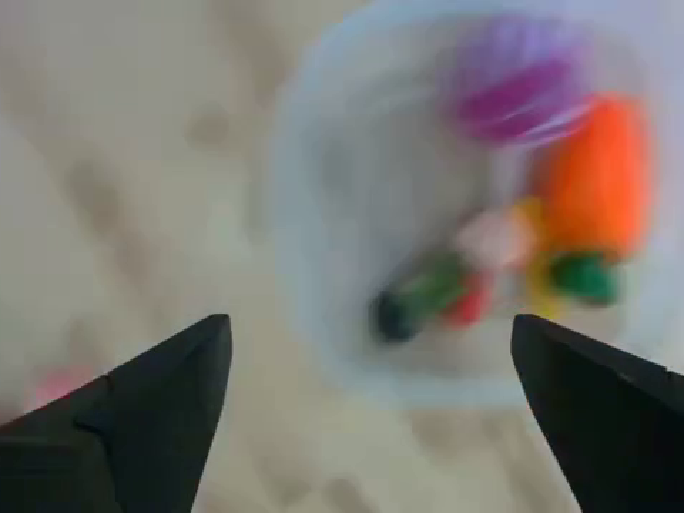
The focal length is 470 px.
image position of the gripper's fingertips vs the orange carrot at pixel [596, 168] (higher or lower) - Lower.
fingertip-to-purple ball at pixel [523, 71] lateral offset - Right by 7 cm.
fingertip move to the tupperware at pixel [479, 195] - Right by 6 cm, up by 0 cm and forward by 13 cm.
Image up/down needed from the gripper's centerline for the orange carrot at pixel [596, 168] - Up.
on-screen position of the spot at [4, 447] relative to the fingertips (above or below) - Below.
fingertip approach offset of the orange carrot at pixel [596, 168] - 10 cm.
